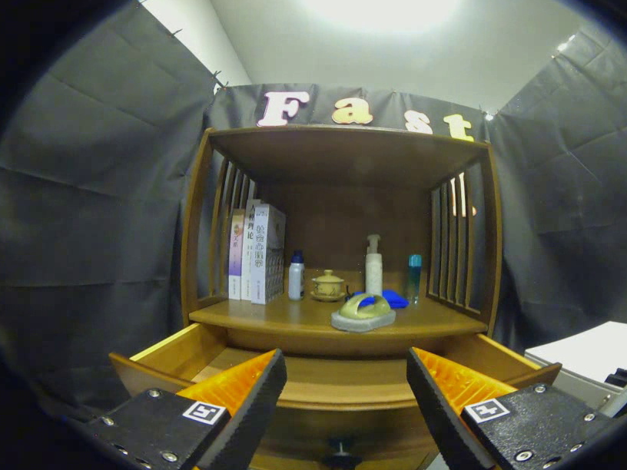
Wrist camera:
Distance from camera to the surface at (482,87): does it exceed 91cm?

Yes

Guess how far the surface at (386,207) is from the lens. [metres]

0.746m

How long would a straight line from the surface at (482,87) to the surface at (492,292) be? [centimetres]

248.5cm

